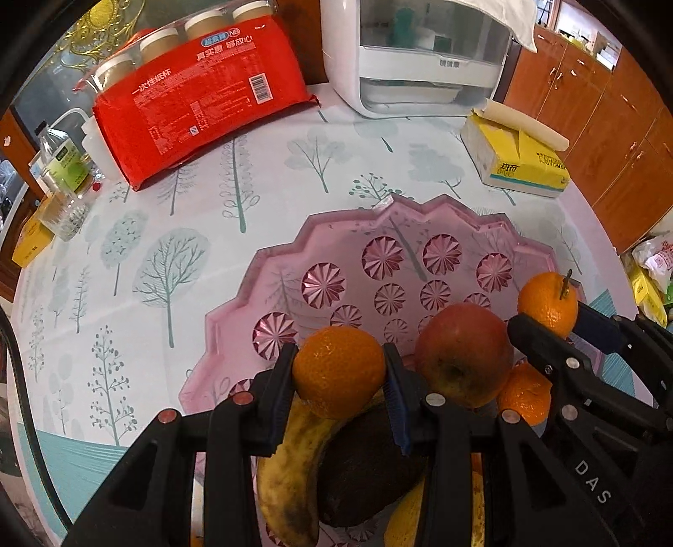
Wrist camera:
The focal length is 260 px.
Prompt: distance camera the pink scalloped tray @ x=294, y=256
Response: About 14.8 centimetres.

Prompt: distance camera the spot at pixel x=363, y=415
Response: About 13.2 centimetres.

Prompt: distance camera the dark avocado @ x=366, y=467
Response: About 10.7 centimetres.

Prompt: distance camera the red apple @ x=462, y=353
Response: About 12.6 centimetres.

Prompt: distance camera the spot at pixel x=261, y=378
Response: About 9.4 centimetres.

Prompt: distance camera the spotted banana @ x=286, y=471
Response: About 10.2 centimetres.

